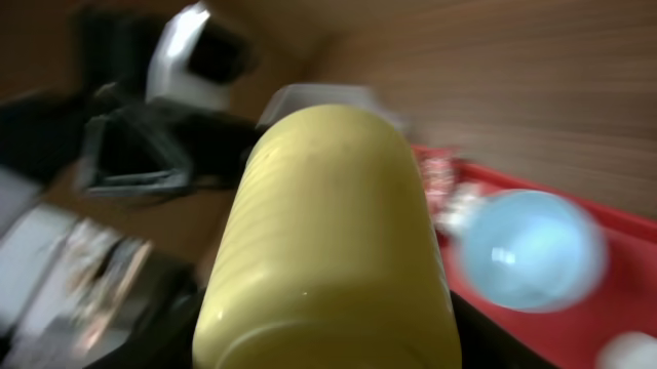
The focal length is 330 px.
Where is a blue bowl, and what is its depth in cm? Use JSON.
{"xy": [532, 247], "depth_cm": 35.1}
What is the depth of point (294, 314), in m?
0.069
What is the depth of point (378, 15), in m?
0.758
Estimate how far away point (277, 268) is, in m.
0.073
